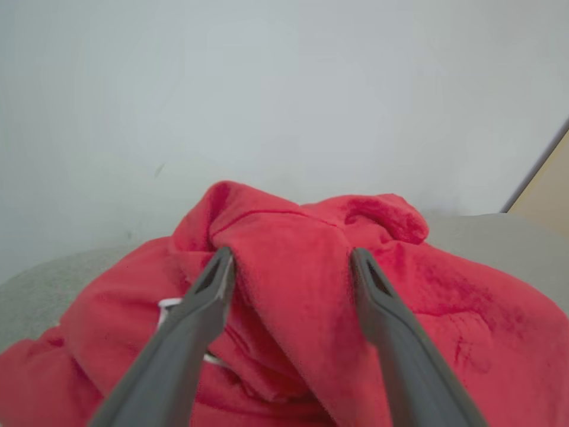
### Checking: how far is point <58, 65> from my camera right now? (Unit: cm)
24.9 centimeters

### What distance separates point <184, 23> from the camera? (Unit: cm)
27.3 centimeters

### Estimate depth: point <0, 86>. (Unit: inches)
9.4 inches

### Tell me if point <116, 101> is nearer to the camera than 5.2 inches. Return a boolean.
false

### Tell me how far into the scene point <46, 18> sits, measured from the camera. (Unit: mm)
229 millimeters

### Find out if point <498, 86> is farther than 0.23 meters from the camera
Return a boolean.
true

